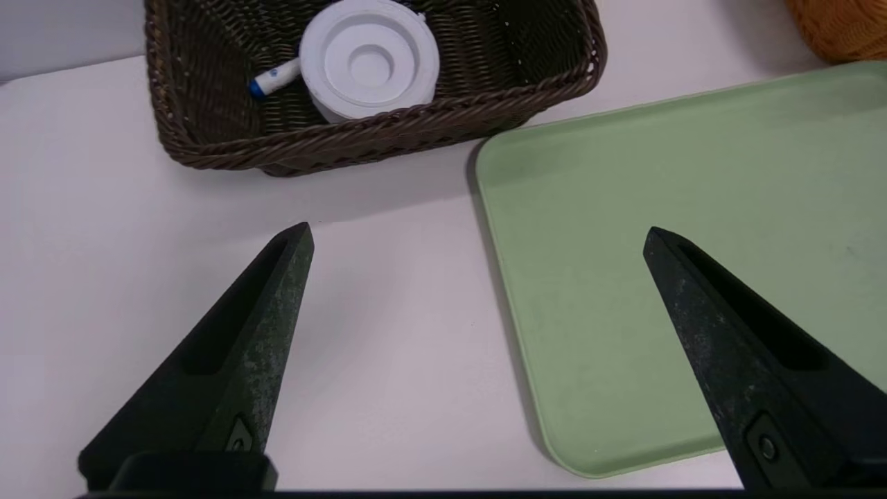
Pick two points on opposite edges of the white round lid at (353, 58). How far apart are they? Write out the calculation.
Actual size ≈ 10.8 cm
Opposite edges: (301, 70), (435, 41)
Size in the image = √((435 − 301)² + (70 − 41)²) = 137 px
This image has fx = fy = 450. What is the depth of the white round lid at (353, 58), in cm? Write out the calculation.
Distance from the camera = focal length × actual size ÷ size in the image = 450 × 10.8 ÷ 137 = 35.5 cm
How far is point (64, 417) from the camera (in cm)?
33.0
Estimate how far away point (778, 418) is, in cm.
7.3
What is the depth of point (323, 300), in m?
0.35
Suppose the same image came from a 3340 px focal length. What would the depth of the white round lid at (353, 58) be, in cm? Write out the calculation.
Distance from the camera = focal length × actual size ÷ size in the image = 3340 × 10.8 ÷ 137 = 263.3 cm
